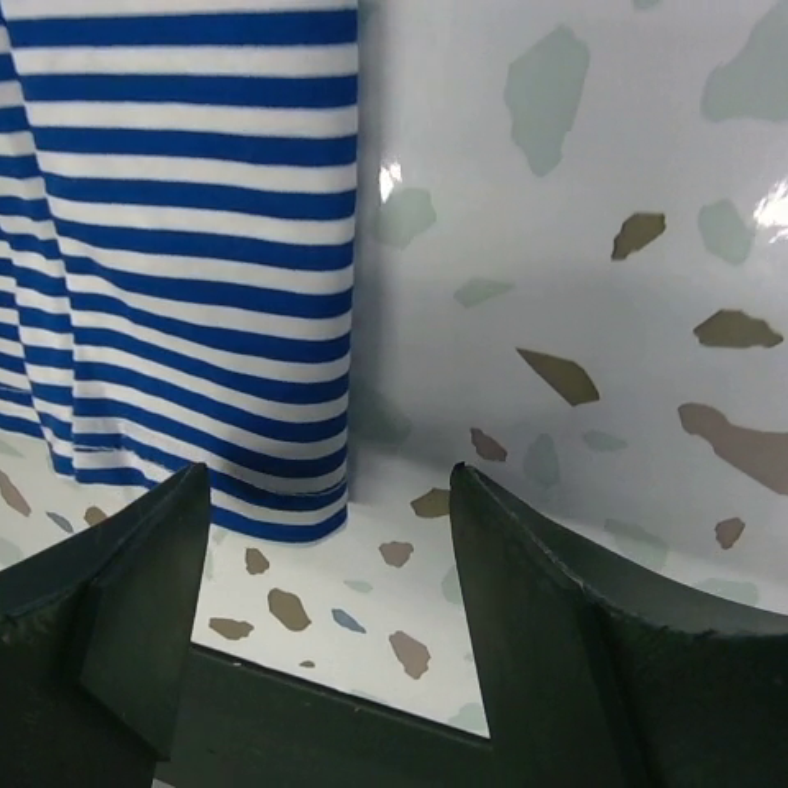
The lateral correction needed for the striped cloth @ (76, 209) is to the left.
